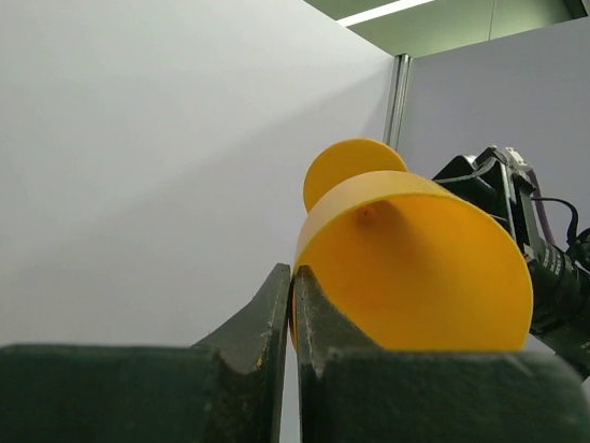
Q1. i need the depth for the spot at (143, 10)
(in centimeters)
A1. 56.2 centimeters

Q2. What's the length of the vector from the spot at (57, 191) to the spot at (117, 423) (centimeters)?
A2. 54.3 centimeters

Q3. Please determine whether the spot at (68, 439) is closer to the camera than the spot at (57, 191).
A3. yes

